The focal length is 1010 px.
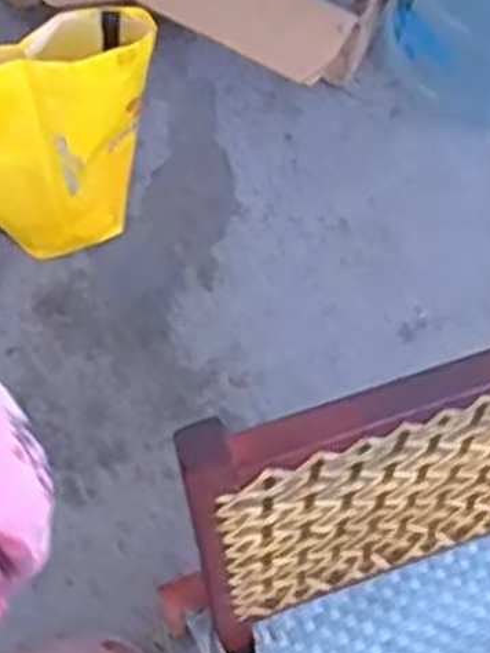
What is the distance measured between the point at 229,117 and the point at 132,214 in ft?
0.64

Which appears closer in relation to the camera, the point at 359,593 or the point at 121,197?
the point at 359,593

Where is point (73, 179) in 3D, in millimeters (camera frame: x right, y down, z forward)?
(-203, -174, 1190)

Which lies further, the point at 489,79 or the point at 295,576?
the point at 489,79

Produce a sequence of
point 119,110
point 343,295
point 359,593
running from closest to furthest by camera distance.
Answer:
point 359,593 → point 119,110 → point 343,295

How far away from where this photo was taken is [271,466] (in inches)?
21.84

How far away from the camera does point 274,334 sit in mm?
1279

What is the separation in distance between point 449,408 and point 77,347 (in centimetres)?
79.5

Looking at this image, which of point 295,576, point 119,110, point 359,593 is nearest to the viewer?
point 295,576

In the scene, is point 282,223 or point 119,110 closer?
point 119,110

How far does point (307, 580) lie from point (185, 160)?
0.75 meters

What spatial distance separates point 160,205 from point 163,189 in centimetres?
2.5

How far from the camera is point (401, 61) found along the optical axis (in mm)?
1381

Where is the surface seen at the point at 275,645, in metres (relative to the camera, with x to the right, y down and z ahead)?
(0.025, 0.250, 0.824)

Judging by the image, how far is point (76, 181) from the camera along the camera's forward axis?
1.20 m

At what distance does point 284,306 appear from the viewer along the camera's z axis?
1.30m

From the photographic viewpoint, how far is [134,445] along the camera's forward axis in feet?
4.13

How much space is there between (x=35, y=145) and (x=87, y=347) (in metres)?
0.28

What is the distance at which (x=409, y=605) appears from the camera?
841 mm

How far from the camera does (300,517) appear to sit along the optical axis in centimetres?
64.2

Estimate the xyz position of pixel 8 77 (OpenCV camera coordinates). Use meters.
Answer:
(-0.260, -0.273, 1.097)

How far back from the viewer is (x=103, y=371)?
1288 millimetres

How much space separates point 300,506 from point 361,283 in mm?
717
